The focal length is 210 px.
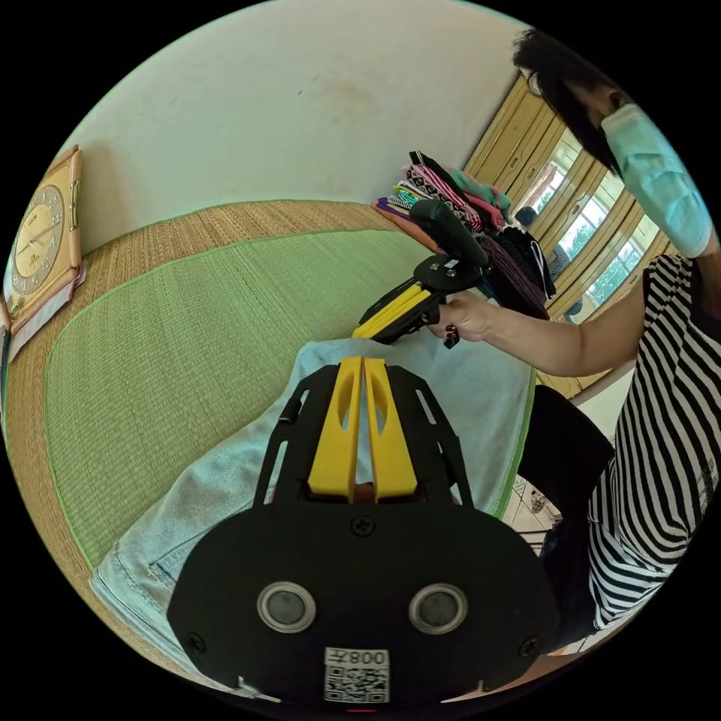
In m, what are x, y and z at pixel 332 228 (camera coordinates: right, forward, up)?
(-0.104, 0.588, 0.451)

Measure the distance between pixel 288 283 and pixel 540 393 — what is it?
71.7 cm

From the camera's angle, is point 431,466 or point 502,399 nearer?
point 431,466

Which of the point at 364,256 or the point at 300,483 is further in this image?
the point at 364,256

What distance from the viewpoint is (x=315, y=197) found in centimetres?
71.7

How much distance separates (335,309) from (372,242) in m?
0.380

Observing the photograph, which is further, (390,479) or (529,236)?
(529,236)

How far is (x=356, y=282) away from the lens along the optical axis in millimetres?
465

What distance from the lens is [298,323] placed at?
1.125 ft

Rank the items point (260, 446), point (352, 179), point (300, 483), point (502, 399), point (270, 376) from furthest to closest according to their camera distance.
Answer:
point (352, 179)
point (502, 399)
point (270, 376)
point (260, 446)
point (300, 483)

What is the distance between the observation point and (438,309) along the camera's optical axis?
0.741 ft

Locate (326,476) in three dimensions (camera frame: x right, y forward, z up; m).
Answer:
(-0.013, 0.065, -0.036)

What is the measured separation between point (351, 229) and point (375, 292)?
0.346m

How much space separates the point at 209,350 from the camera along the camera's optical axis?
0.258 metres

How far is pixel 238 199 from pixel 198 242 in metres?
0.349

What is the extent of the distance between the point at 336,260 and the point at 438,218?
363mm

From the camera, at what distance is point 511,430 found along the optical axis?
380 millimetres

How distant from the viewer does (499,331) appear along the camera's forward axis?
26.6cm

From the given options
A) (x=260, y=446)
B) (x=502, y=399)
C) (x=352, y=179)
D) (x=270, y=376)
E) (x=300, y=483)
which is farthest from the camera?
(x=352, y=179)

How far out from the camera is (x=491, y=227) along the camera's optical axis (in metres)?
0.965

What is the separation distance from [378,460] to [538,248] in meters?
1.424

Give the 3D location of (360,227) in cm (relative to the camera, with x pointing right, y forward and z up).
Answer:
(-1.4, 67.6, 52.1)

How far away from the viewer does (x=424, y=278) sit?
23.5cm
